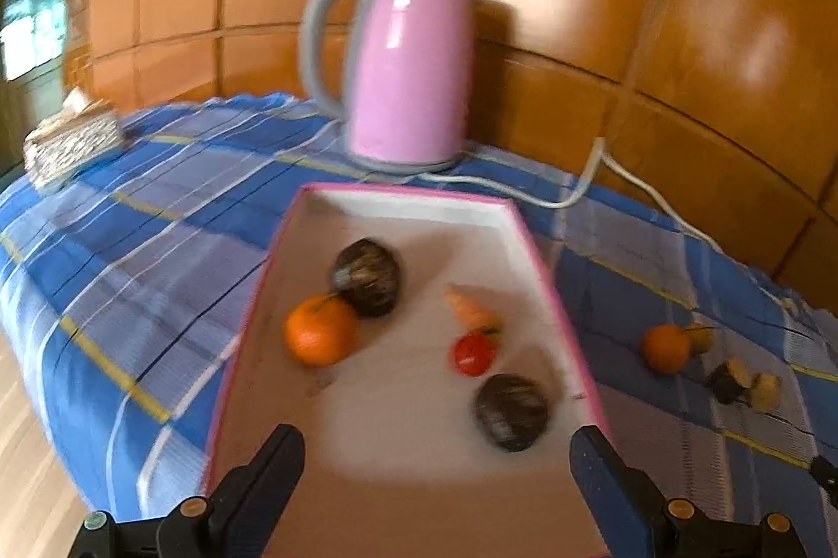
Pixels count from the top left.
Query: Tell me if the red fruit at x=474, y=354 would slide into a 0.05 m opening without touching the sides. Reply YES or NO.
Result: YES
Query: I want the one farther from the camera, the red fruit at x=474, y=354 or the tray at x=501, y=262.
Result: the tray
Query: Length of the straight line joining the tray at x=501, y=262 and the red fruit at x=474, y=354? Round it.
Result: about 5 in
